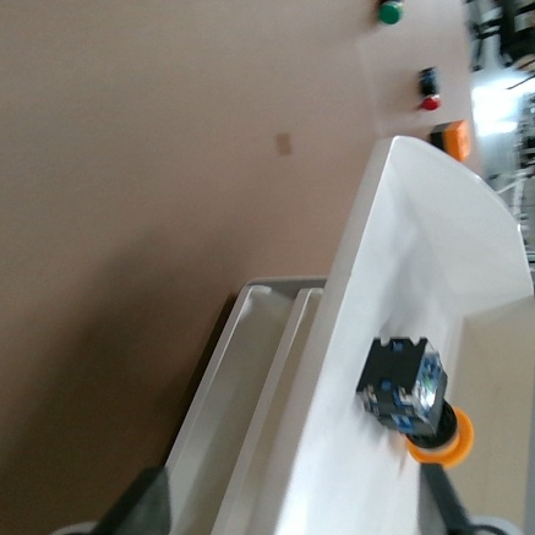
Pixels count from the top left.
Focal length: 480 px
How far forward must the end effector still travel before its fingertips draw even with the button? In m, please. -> ~0.049 metres.
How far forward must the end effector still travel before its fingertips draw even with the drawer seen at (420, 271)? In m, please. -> ~0.134 metres.
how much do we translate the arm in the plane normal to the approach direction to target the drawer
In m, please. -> Right by 0.068 metres / up by 0.068 metres.
